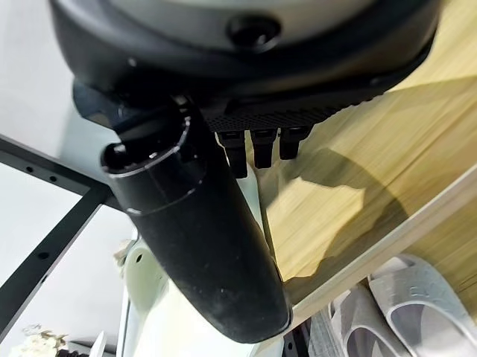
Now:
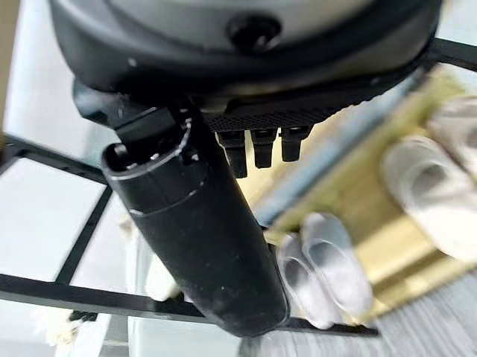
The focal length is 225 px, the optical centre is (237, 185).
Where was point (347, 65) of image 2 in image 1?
on the gripper
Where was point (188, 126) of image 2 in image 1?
on the gripper
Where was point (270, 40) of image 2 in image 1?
on the gripper
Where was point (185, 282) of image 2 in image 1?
on the gripper
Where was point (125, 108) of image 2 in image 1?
on the gripper
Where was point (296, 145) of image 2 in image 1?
on the gripper
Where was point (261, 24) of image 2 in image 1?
on the gripper
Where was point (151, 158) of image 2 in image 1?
on the gripper
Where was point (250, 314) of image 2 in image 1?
on the gripper
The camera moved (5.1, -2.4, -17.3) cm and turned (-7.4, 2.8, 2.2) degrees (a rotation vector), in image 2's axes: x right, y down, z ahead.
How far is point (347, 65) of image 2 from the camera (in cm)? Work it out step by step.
Match in image 1: it moves with the camera, so can't triangulate
Depth ≈ 4.9 cm
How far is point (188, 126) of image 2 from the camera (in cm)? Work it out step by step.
Match in image 1: it moves with the camera, so can't triangulate
Depth ≈ 5.7 cm
